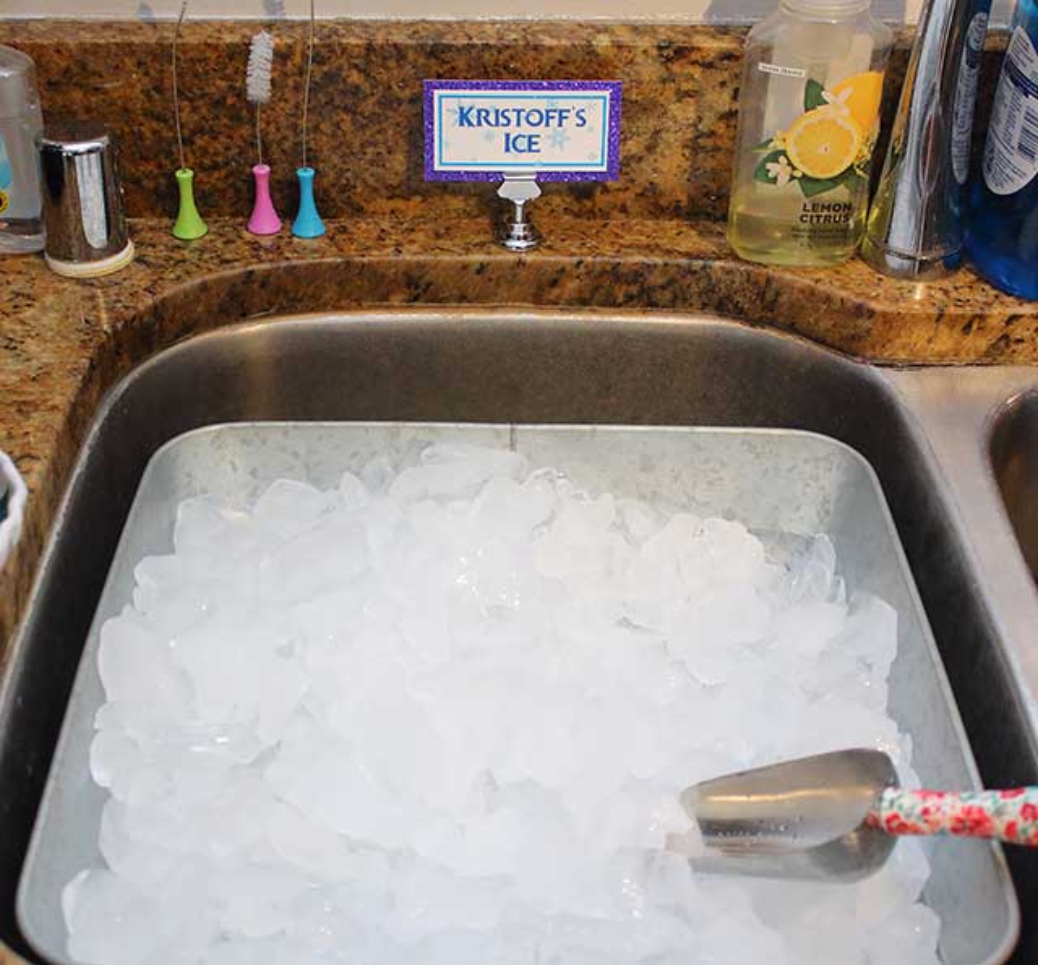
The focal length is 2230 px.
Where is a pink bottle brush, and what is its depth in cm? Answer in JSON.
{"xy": [261, 98], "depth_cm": 116.4}
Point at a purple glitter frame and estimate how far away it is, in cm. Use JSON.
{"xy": [524, 86], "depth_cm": 116.0}
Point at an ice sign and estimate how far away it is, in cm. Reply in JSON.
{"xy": [523, 130], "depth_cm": 117.0}
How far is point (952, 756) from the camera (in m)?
0.965
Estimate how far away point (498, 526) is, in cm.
110.0
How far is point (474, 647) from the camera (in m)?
1.051
